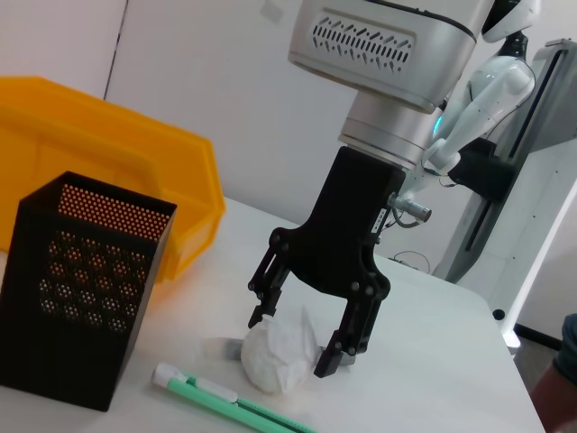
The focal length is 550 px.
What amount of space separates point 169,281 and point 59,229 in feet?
0.697

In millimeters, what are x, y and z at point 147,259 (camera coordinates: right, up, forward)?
(-71, -21, 288)

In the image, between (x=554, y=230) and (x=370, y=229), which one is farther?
(x=554, y=230)

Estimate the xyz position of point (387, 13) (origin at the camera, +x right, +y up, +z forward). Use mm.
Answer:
(56, 110, 296)

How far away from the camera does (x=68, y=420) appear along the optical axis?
300mm

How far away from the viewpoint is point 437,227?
223.2 centimetres

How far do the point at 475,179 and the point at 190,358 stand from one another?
170.9 centimetres

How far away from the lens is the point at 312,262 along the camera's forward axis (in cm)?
36.5

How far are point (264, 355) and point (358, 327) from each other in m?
0.066

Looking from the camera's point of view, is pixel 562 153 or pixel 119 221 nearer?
pixel 119 221

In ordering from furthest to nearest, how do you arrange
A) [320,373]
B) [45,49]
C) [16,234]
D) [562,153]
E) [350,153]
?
[562,153] → [45,49] → [320,373] → [350,153] → [16,234]

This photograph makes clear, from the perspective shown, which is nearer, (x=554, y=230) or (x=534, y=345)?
(x=554, y=230)

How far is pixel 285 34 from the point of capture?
75.0 cm

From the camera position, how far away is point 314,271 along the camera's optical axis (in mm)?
365

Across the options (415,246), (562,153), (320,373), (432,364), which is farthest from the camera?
(415,246)

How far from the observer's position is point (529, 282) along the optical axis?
194.6 centimetres

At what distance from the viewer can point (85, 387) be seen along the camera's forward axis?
1.011ft

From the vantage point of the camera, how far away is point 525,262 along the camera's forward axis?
1911mm

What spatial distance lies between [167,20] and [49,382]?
59.0cm

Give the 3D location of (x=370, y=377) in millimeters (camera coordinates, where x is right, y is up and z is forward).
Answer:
(71, -128, 445)

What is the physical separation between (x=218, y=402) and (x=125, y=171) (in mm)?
174

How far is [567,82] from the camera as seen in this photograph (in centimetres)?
181.0

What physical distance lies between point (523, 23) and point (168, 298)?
1806 millimetres
